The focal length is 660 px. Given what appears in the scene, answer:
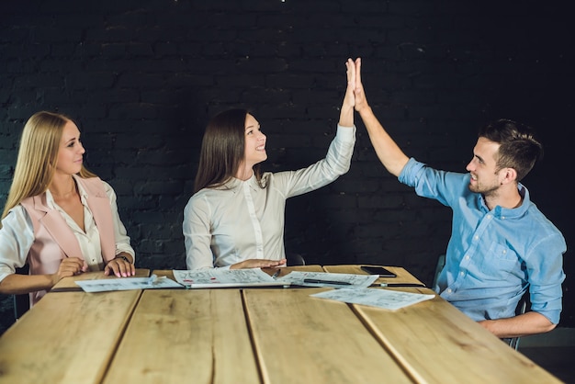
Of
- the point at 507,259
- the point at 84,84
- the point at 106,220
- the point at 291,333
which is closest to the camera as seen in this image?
the point at 291,333

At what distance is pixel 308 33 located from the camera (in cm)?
376

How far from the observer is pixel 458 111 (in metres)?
3.91

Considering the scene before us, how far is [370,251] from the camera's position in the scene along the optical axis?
393 centimetres

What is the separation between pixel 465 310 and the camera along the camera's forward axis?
2.71 meters

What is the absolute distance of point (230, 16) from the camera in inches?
146

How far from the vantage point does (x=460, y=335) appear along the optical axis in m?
1.71

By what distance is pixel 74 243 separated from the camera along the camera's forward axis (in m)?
2.90

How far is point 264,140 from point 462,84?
137 centimetres

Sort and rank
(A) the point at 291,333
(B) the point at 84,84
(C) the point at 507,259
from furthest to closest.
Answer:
(B) the point at 84,84, (C) the point at 507,259, (A) the point at 291,333

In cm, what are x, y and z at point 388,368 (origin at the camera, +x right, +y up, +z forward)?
(22, -39, 145)

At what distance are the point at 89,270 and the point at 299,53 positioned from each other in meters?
1.69

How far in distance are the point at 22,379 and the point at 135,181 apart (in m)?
2.42

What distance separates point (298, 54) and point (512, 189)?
1.57 meters

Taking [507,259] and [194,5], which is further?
[194,5]

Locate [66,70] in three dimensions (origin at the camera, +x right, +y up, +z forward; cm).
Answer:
(-123, 68, 365)

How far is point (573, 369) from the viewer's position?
377cm

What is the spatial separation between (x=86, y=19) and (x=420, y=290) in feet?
8.08

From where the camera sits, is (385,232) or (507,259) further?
(385,232)

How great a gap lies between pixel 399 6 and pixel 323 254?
1513 millimetres

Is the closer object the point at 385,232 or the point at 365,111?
the point at 365,111

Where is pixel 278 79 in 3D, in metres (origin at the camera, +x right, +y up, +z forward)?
(-0.05, 0.65, 3.77)

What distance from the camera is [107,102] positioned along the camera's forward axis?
3682 mm
